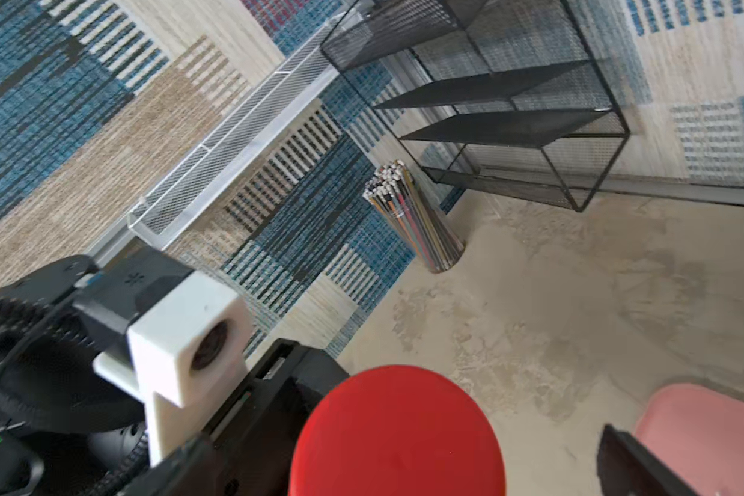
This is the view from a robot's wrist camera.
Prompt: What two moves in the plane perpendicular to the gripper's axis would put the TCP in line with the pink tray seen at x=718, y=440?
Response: 25.5cm right and 20.8cm down

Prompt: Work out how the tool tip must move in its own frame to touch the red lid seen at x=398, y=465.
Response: 0.4cm left, 2.1cm down and 1.4cm forward

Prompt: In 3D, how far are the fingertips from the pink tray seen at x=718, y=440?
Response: 37.0cm

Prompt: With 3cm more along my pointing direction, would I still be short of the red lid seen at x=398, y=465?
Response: no

